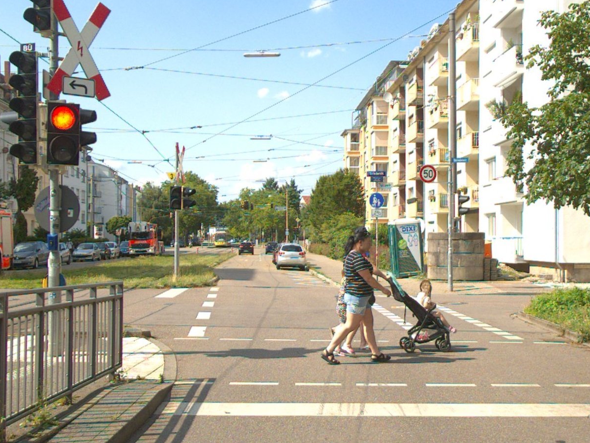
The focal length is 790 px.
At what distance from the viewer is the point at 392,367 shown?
9340 mm

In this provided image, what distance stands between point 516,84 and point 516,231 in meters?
6.80

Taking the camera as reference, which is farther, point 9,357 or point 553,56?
point 553,56

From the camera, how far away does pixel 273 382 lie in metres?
8.42

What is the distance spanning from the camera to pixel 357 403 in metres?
7.36

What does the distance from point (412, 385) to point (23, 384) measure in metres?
4.10

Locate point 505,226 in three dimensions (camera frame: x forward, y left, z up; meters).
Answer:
(38.72, -10.40, -0.22)

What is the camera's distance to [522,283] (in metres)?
28.2

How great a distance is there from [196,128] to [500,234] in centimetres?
1687

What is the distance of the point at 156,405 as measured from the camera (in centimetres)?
707

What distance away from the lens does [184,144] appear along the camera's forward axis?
27089mm

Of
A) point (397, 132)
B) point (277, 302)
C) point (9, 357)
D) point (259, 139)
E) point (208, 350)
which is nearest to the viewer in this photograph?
point (9, 357)

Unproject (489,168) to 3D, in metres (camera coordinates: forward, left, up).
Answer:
(42.18, -10.43, 2.72)

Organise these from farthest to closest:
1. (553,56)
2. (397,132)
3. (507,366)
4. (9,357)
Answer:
(397,132)
(553,56)
(507,366)
(9,357)

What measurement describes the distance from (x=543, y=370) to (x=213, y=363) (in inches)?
157

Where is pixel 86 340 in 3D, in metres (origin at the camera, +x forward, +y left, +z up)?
(7.18, 1.86, -1.01)

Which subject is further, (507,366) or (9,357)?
(507,366)

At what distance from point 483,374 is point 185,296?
13.7 metres

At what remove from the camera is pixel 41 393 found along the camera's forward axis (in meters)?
5.98

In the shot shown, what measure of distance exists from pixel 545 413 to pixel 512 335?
6.23 m

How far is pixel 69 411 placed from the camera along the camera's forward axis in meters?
6.43

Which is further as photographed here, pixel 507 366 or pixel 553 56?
pixel 553 56

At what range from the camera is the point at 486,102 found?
41.7 meters
